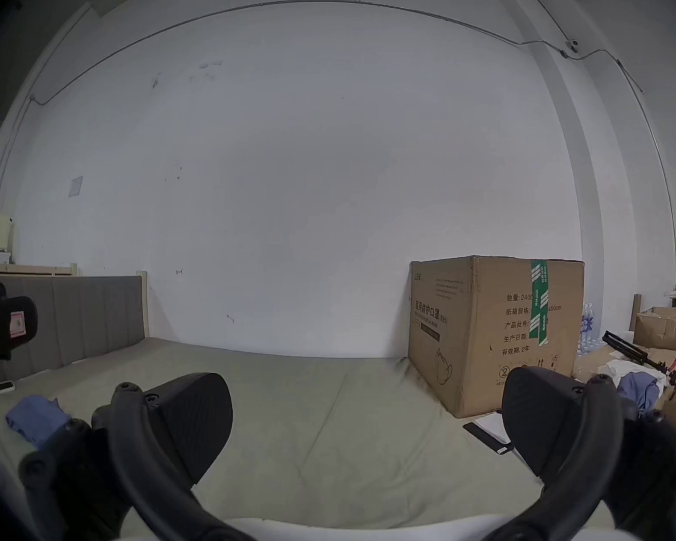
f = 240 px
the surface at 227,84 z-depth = 119.6 centimeters
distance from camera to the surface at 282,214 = 119.8 centimeters
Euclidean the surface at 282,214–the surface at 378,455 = 109.1 centimeters
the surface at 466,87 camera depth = 118.6 centimeters
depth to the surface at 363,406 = 70.2 centimeters
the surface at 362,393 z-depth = 80.2 centimeters
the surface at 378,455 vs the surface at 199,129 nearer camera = the surface at 378,455
